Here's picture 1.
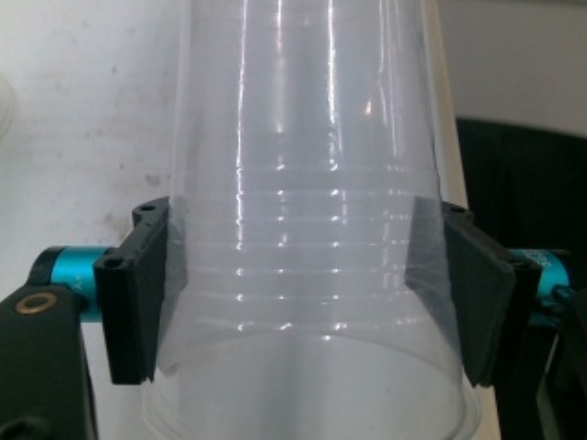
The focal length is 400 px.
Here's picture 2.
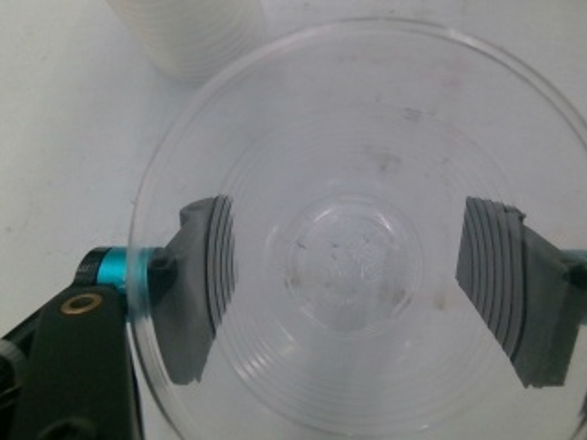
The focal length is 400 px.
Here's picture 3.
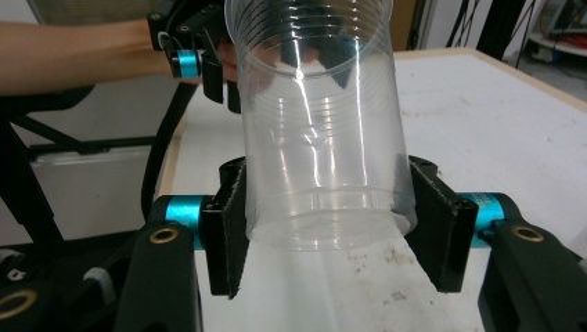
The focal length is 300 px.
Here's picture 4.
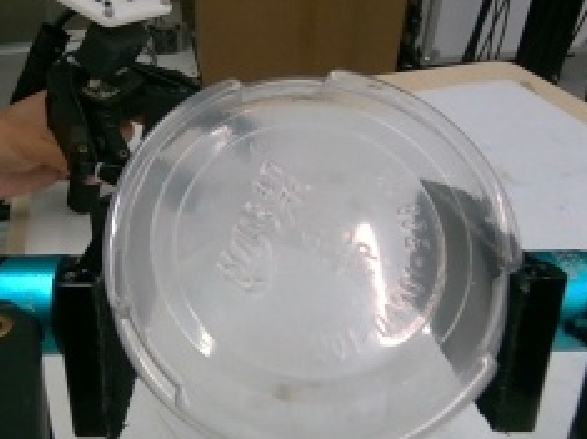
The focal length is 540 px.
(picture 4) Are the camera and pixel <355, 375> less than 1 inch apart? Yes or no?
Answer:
no
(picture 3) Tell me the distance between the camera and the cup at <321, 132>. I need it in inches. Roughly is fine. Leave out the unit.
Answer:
3
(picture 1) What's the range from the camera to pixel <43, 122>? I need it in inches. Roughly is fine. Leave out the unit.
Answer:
9
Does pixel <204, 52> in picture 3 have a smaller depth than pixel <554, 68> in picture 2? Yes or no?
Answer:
yes
